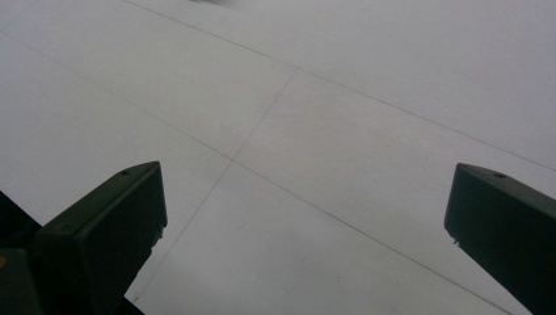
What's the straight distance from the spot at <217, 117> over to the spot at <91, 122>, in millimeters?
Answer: Approx. 108 mm.
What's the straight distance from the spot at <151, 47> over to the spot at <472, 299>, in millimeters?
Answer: Approx. 305 mm.
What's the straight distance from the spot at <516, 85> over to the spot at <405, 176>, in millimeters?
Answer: Approx. 110 mm.
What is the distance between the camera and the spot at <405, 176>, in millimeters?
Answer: Approx. 187 mm.
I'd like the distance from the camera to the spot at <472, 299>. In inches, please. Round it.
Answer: Approx. 6 in.
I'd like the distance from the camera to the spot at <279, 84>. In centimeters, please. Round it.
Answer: Approx. 23 cm.
